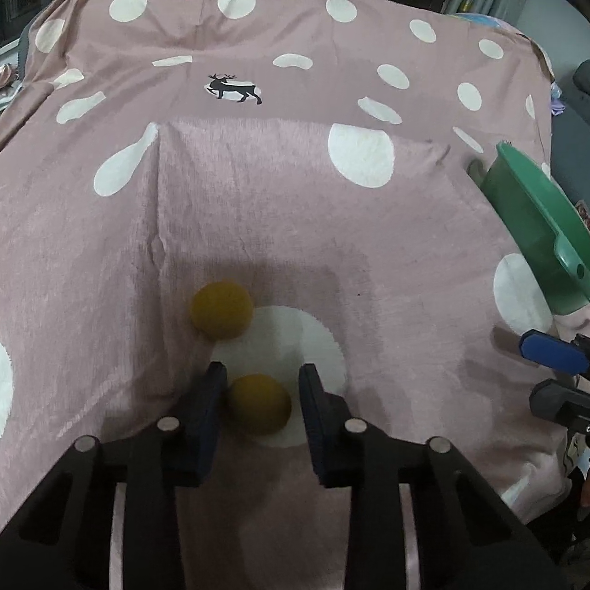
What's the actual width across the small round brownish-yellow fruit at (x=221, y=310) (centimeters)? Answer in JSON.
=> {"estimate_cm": 2.8}
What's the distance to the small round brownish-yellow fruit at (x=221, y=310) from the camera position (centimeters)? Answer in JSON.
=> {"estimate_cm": 12.1}
